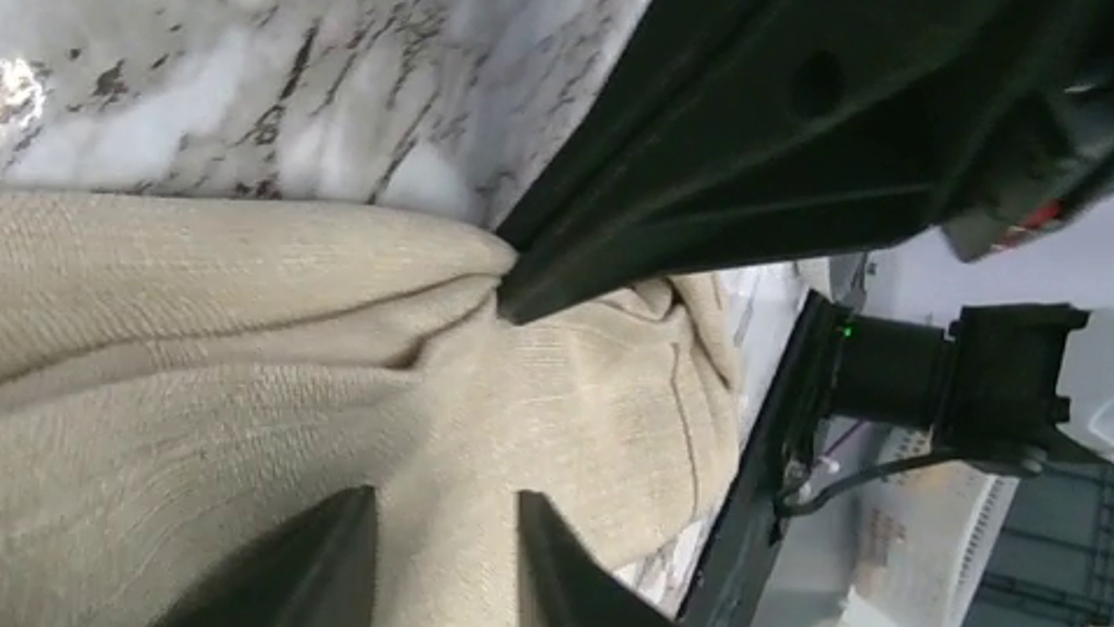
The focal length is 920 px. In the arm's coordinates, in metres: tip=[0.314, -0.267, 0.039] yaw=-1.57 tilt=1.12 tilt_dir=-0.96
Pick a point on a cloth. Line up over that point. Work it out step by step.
Cloth: at (19, 409)
Spot straight below the gripper: (394, 497)
Offset right in the picture ≈ -0.064 m
Offset up in the picture ≈ 0.036 m
Picture right, in the arm's axes = (cos(yaw), sin(yaw)) = (cos(-1.57), sin(-1.57)) = (0.001, -1.000)
Picture up, in the arm's axes = (-sin(yaw), cos(yaw)) = (1.000, 0.001)
Move = offset right × picture right + offset up × picture up = -0.064 × (0.001, -1.000) + 0.036 × (1.000, 0.001) = (0.036, 0.064) m
Target = tip + move = (0.314, -0.267) + (0.036, 0.064) = (0.350, -0.203) m
Distance to move = √(0.036² + 0.064²) = 0.073 m
Lined up before the move (within 0.02 m)? 0.073 ≥ 0.02, so no
